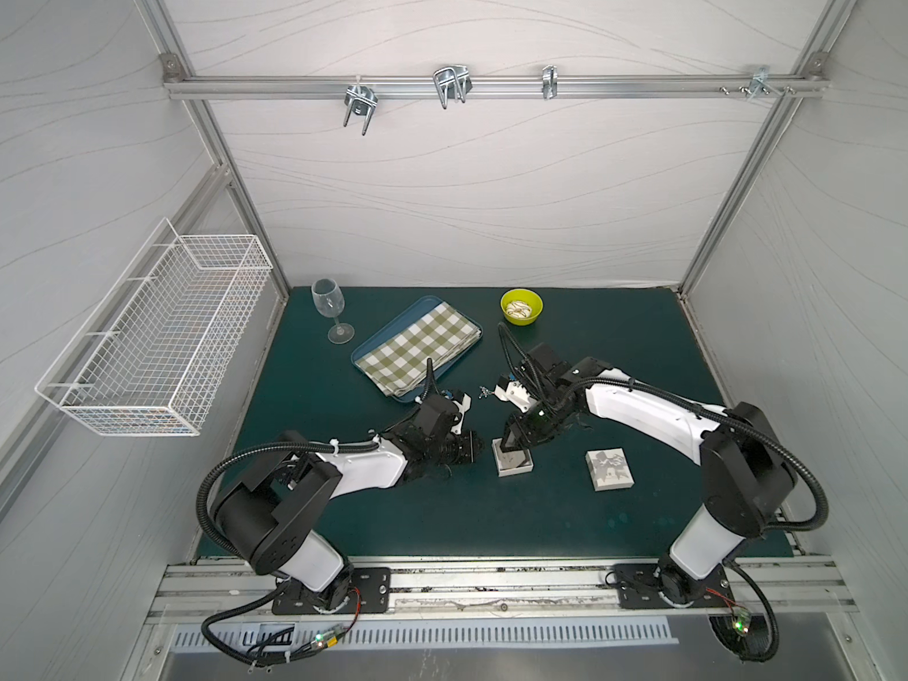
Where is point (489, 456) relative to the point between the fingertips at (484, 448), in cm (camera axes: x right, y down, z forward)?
1.3, 2.3, 1.6
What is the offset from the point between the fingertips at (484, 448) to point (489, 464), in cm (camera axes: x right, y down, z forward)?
1.1, 3.9, 1.0
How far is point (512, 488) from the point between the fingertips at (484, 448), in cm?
10.0
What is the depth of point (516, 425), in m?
0.755
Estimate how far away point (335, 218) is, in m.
1.064
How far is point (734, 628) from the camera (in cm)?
73.8
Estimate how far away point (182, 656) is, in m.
0.704
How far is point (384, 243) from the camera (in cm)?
113.7
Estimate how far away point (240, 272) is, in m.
0.709
